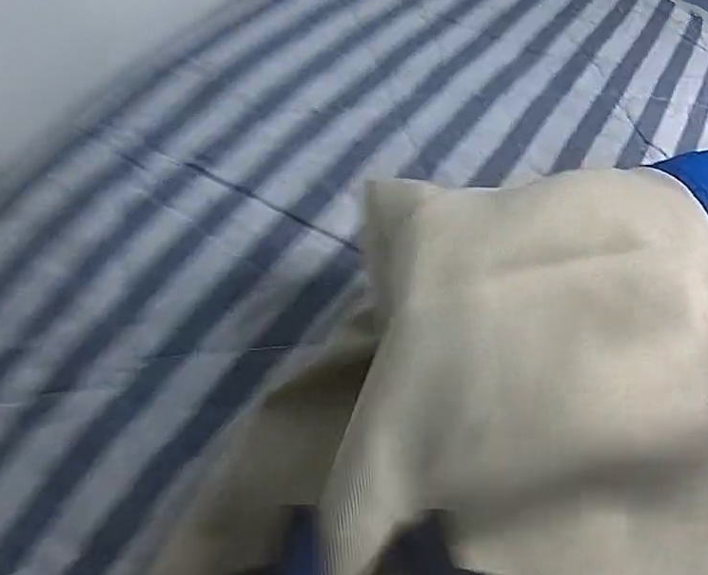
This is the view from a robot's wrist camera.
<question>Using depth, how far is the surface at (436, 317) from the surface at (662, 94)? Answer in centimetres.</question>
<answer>approx. 22.0 centimeters</answer>
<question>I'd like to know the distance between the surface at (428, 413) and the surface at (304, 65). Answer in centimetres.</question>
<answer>approx. 17.8 centimeters</answer>
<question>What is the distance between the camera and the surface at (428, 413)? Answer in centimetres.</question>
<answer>approx. 13.6 centimeters</answer>
